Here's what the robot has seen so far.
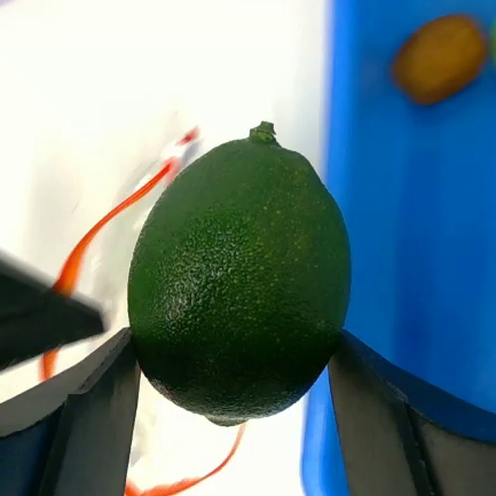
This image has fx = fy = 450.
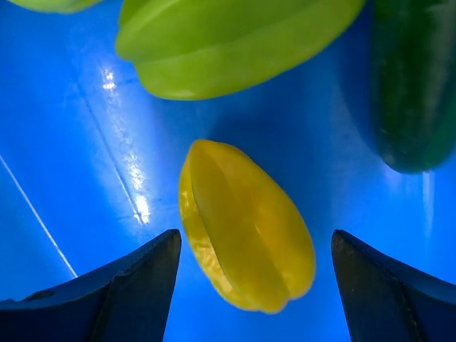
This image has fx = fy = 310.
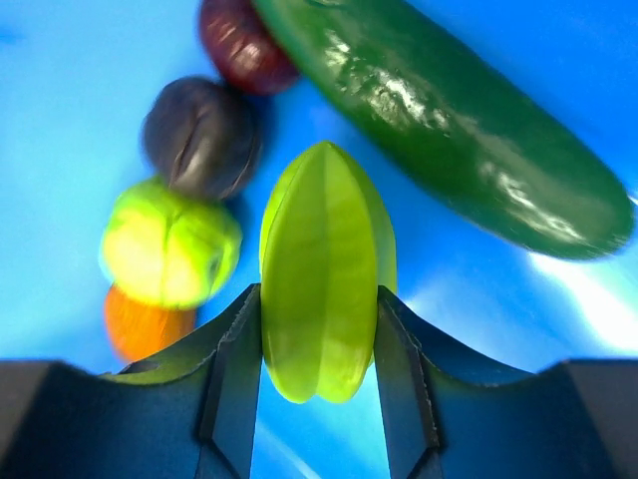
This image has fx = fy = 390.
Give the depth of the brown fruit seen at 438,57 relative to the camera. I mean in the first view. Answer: 12.9 inches
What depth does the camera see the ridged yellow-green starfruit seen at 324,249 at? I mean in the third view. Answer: 4.9 inches
